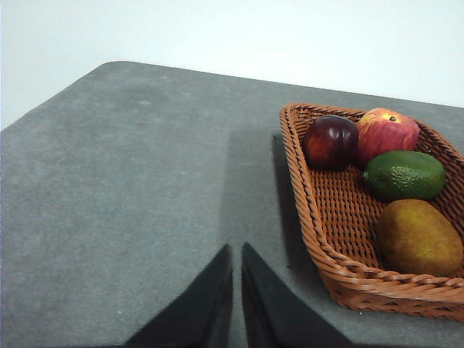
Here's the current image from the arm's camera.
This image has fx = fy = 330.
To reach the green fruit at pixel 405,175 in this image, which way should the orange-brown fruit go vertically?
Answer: up
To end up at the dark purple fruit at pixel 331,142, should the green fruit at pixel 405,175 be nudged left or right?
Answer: left
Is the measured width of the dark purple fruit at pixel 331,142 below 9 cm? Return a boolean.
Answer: true
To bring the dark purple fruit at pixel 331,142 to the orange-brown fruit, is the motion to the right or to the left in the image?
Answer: right
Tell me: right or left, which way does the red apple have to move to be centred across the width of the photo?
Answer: left
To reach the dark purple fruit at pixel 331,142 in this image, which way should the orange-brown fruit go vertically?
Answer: up
